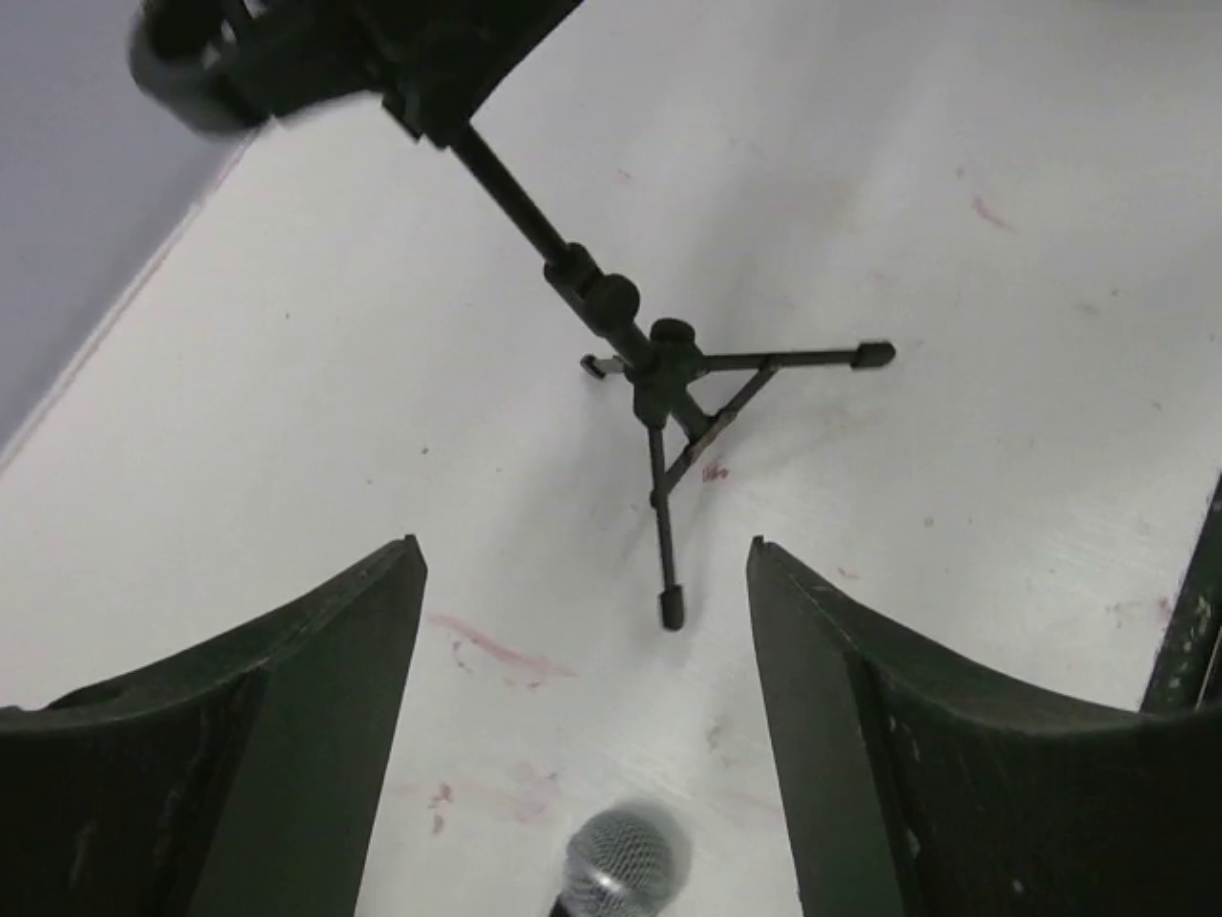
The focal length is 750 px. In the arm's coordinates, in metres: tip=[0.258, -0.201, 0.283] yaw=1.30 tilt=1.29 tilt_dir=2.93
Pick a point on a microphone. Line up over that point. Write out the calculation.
Microphone: at (617, 860)
Where the gripper would land: (710, 703)
Error right in the picture ≈ -0.040 m
Error up in the picture ≈ -0.070 m
Picture right, in the arm's axes = (cos(yaw), sin(yaw)) = (cos(1.30), sin(1.30)) = (0.267, 0.964)
Picture up, in the arm's axes = (-sin(yaw), cos(yaw)) = (-0.964, 0.267)
Move = error right × picture right + error up × picture up = -0.040 × (0.267, 0.964) + (-0.070) × (-0.964, 0.267) = (0.057, -0.057) m
Target = tip + move = (0.258, -0.201) + (0.057, -0.057) = (0.315, -0.258) m
Length of the move = √(0.057² + (-0.057)²) = 0.081 m
Lined up to begin with (within 0.02 m)? 0.081 ≥ 0.02, so no
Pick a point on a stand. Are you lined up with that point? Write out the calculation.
Stand: at (663, 362)
Where the gripper would land: (710, 703)
Error right in the picture ≈ -0.002 m
Error up in the picture ≈ 0.131 m
Picture right, in the arm's axes = (cos(yaw), sin(yaw)) = (cos(1.30), sin(1.30)) = (0.267, 0.964)
Picture up, in the arm's axes = (-sin(yaw), cos(yaw)) = (-0.964, 0.267)
Move = error right × picture right + error up × picture up = -0.002 × (0.267, 0.964) + 0.131 × (-0.964, 0.267) = (-0.127, 0.033) m
Target = tip + move = (0.258, -0.201) + (-0.127, 0.033) = (0.131, -0.168) m
Length of the move = √((-0.127)² + 0.033²) = 0.131 m
Lined up (within 0.02 m)? 0.131 ≥ 0.02, so no
